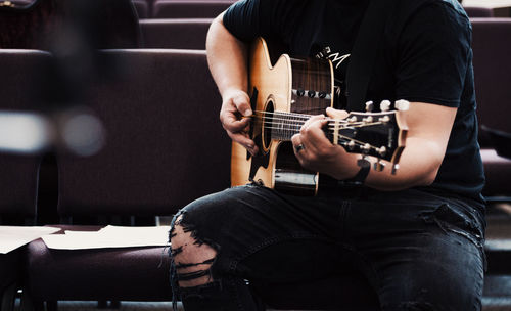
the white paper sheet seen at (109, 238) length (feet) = 0.9
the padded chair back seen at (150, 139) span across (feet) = 1.6
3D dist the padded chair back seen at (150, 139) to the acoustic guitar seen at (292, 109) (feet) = 2.1
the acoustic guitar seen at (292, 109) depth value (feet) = 6.3
